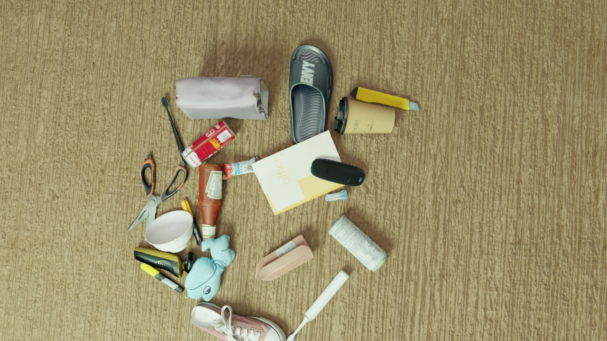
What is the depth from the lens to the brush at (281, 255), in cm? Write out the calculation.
Edge pixels: (255, 276), (309, 246)
Actual size across the view: about 14.8 cm
Apparent size = sqrt((309 - 255)^2 + (276 - 246)^2) = 62 px
Focal length: about 440 px
Distance from the camera = focal length * actual size / apparent size = 440 * 14.8 / 62 = 105.0 cm
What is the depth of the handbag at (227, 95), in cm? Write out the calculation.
Edge pixels: (176, 98), (268, 98)
Actual size across the view: about 22.0 cm
Apparent size = 268 - 176 = 92 px
Distance from the camera = focal length * actual size / apparent size = 440 * 22.0 / 92 = 105.2 cm
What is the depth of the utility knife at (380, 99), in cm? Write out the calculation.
Edge pixels: (351, 91), (419, 108)
Actual size across the view: about 17.4 cm
Apparent size = sqrt((419 - 351)^2 + (108 - 91)^2) = 70 px
Distance from the camera = focal length * actual size / apparent size = 440 * 17.4 / 70 = 109.4 cm
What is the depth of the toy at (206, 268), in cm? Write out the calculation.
Edge pixels: (226, 235), (194, 299)
Actual size across the view: about 17.1 cm
Apparent size = sqrt((226 - 194)^2 + (299 - 235)^2) = 72 px
Distance from the camera = focal length * actual size / apparent size = 440 * 17.1 / 72 = 104.5 cm
